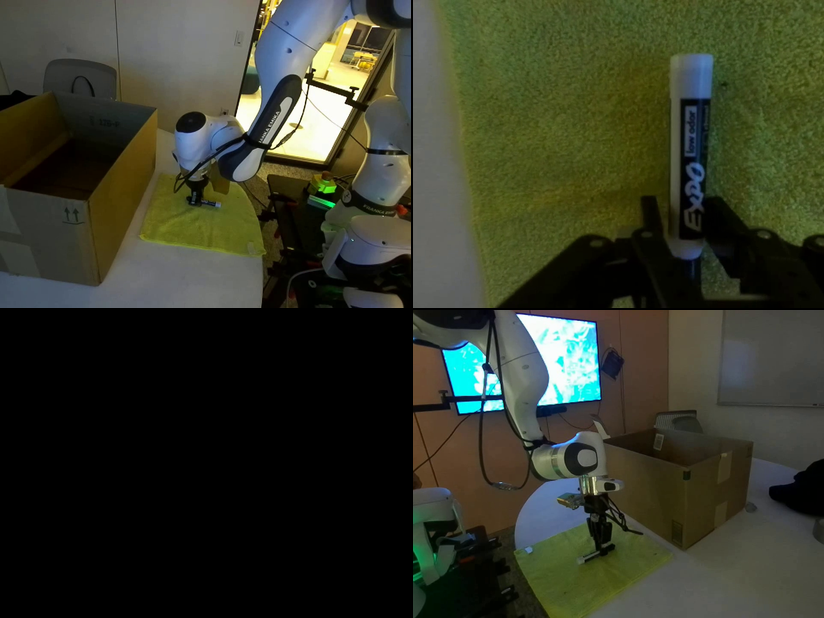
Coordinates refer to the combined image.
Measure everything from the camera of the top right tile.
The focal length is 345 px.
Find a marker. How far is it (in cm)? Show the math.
Position in the image: (691, 136)
Edge pixels: (682, 260), (692, 54)
Size in the image = sqrt((692 - 682)^2 + (260 - 54)^2) = 206 px
True size: about 9.5 cm
Depth = focal length * true size / size in the image = 345 * 9.5 / 206 = 15.9 cm
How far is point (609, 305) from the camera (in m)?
0.12
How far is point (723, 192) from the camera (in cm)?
16.9
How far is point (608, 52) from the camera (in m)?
0.17
